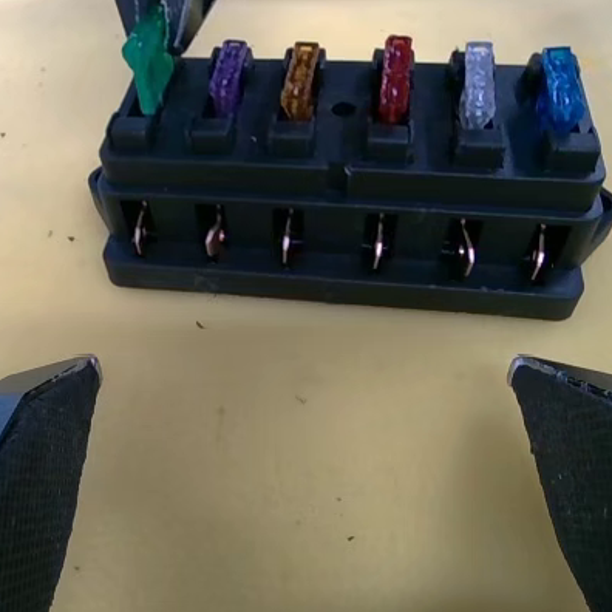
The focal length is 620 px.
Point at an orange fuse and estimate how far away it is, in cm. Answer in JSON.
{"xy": [299, 84], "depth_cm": 11.4}
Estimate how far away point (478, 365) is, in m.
0.116
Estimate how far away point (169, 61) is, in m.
0.119
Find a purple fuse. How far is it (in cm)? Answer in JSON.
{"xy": [234, 56], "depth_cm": 12.0}
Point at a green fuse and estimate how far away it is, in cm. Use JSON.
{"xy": [144, 51], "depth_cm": 11.2}
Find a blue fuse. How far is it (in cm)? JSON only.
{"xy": [560, 105], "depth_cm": 10.4}
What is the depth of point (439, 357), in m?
0.118
